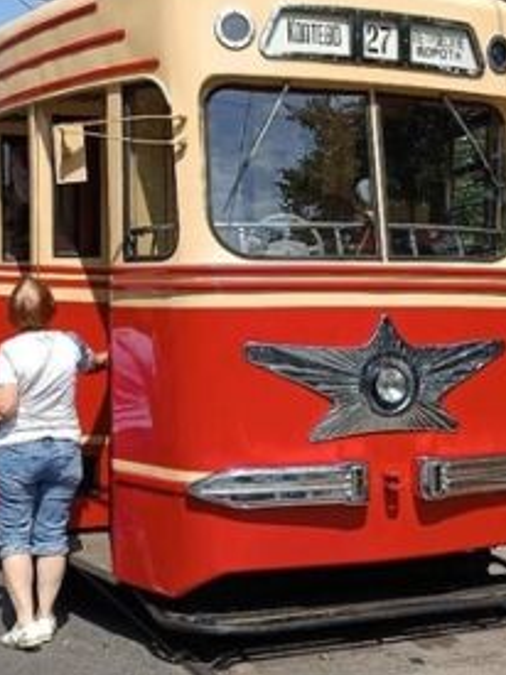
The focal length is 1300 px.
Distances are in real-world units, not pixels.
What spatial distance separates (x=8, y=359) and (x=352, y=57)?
2079 mm

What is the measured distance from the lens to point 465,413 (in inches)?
237

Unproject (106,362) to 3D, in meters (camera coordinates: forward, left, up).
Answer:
(6.43, 0.72, -0.12)

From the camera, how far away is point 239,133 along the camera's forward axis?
223 inches

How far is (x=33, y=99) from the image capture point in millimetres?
6809

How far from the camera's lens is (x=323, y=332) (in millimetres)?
5686

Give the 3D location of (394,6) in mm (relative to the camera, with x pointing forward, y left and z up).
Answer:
(5889, -646, 1517)

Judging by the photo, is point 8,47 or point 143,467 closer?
point 143,467

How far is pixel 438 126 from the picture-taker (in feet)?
20.0

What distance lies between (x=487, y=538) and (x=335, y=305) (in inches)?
54.7

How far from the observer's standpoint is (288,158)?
18.9 ft

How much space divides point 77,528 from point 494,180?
2785 mm

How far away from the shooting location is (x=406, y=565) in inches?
273

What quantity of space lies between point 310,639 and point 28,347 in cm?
190

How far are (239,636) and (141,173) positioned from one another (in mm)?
2214

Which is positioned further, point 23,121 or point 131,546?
point 23,121

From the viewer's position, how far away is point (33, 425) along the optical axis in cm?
606

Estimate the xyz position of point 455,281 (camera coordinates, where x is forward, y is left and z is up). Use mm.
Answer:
(6005, -940, 263)

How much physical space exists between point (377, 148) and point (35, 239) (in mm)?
2063

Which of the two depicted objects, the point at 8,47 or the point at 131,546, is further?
the point at 8,47

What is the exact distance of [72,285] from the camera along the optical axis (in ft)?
22.4
